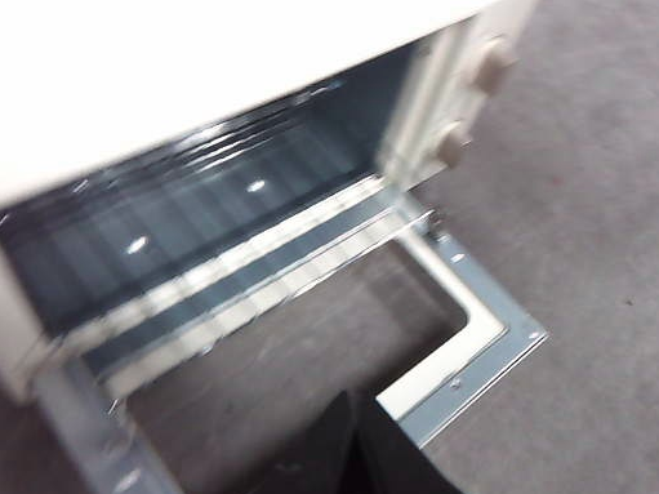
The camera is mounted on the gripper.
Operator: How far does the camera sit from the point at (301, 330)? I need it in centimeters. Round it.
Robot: 43
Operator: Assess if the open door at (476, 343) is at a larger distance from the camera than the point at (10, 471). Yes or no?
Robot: Yes.
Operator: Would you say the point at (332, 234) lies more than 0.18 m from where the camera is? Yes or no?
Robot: Yes.
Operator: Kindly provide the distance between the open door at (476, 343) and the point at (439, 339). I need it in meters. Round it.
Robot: 0.05
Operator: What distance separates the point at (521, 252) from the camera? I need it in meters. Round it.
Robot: 0.51
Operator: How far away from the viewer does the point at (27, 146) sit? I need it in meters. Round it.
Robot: 0.22
